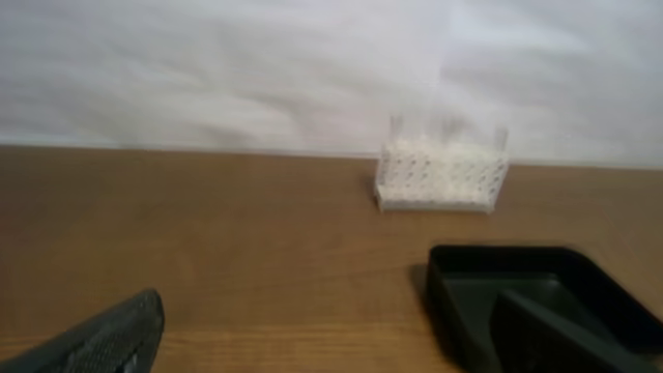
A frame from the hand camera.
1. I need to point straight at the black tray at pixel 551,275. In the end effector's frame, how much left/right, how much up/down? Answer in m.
Right by 0.253 m, then down by 0.185 m
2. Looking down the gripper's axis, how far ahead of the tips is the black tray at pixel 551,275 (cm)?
23.3 cm
